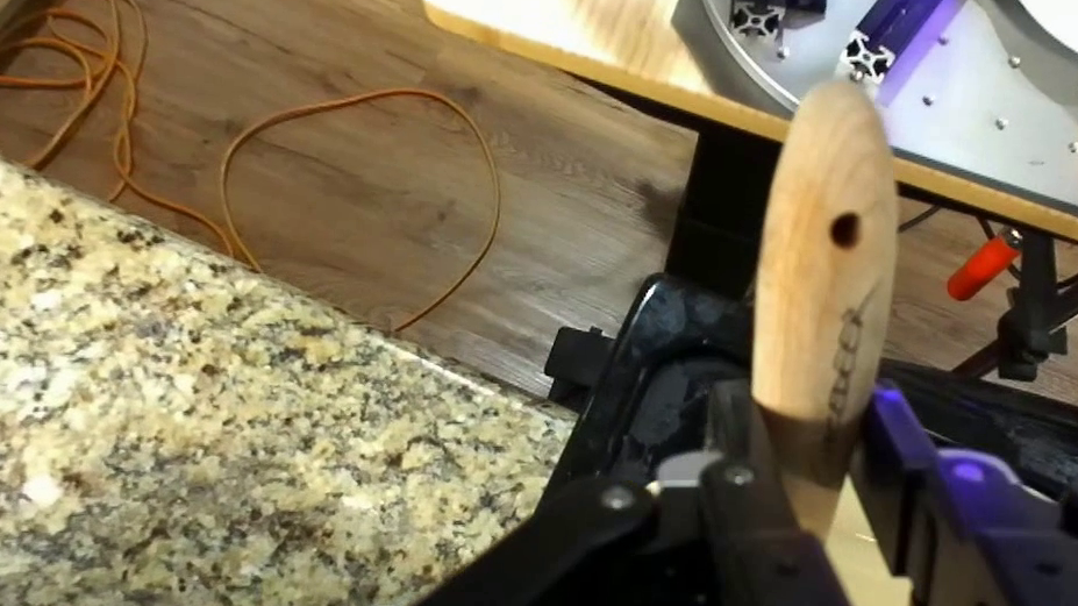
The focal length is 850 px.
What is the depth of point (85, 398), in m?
0.400
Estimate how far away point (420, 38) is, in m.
1.462
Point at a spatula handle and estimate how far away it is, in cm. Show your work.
Location: (827, 266)
Edge pixels: (753, 297), (889, 319)
Size in the image = √((889 − 753)² + (319 − 297)²) = 138 px
Real size ≈ 2.4 cm
Depth = focal length × real size ÷ size in the image = 850 × 2.4 ÷ 138 = 14.8 cm
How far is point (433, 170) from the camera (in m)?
1.395
